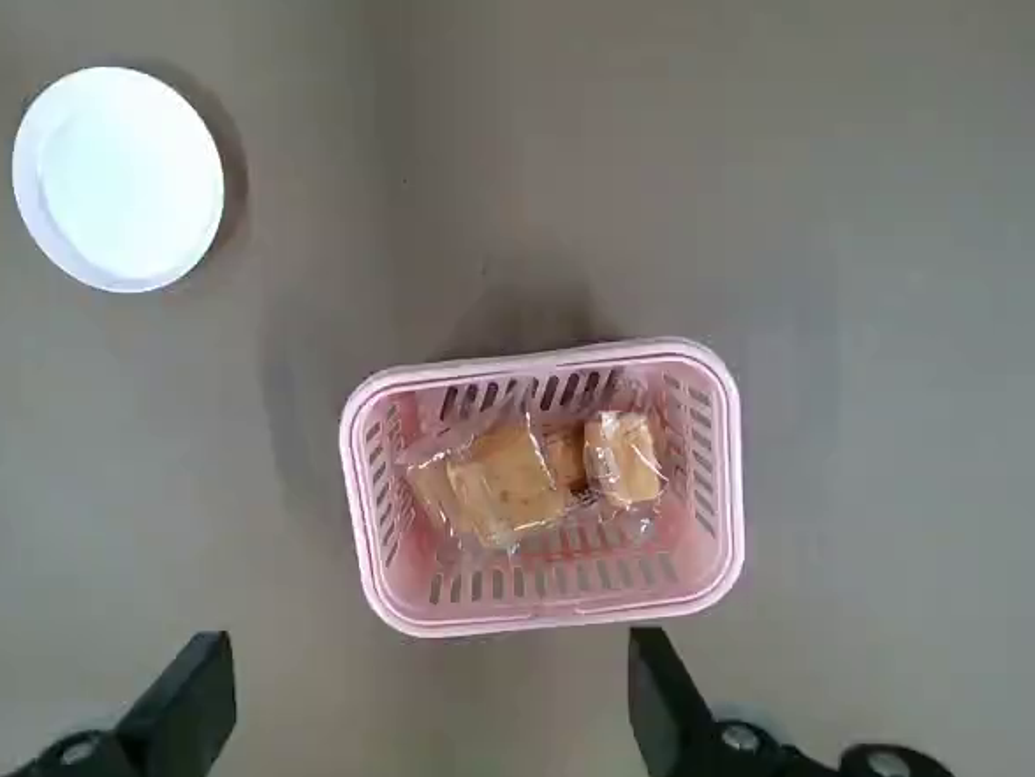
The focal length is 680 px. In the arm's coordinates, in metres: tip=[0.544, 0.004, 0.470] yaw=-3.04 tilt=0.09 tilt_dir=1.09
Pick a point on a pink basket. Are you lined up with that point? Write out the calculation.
Pink basket: at (590, 575)
Spot straight below the gripper: (490, 358)
Offset right in the picture ≈ 0.076 m
Offset up in the picture ≈ -0.139 m
Picture right, in the arm's axes = (cos(yaw), sin(yaw)) = (cos(-3.04), sin(-3.04)) = (-0.995, -0.101)
Picture up, in the arm's axes = (-sin(yaw), cos(yaw)) = (0.101, -0.995)
Move = offset right · picture right + offset up · picture up = 0.076 · (-0.995, -0.101) + (-0.139) · (0.101, -0.995) = (-0.090, 0.131) m
New position = tip + move = (0.544, 0.004) + (-0.090, 0.131) = (0.454, 0.135) m
Length of the move = √((-0.090)² + 0.131²) = 0.159 m
Lined up (within 0.02 m)? 0.159 ≥ 0.02, so no
